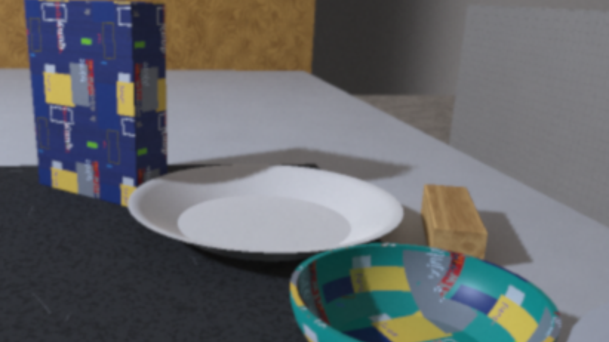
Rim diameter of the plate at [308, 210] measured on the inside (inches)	5.7 inches
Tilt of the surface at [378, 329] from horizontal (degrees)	0 deg
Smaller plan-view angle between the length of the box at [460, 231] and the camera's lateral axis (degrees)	84 deg
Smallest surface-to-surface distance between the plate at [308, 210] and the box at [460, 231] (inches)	0.6 inches
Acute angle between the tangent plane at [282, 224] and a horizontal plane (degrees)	0 deg
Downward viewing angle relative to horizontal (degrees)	15 deg
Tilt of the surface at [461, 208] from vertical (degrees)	90 deg
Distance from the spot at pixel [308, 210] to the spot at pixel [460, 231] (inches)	3.7 inches
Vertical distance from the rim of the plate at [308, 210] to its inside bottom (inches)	0.5 inches
